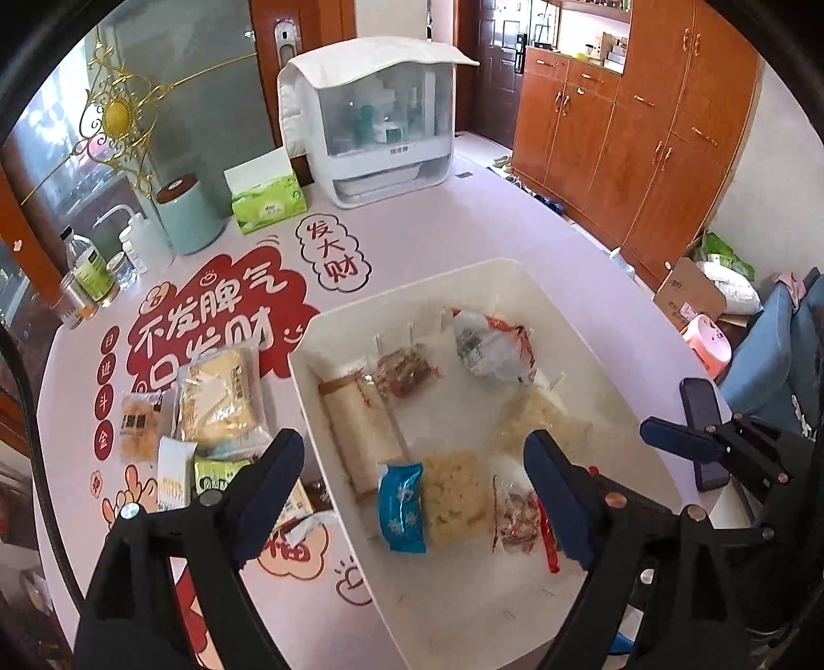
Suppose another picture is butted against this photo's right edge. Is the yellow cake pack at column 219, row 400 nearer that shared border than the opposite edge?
no

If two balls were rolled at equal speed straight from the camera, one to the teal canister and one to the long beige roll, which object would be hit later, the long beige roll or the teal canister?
the teal canister

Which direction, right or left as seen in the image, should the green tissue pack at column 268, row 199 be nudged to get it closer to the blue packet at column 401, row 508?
right

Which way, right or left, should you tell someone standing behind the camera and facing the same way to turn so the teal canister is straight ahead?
left

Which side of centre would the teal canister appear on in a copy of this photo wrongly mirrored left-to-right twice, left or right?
left

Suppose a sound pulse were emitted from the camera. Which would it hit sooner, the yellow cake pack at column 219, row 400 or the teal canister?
the yellow cake pack

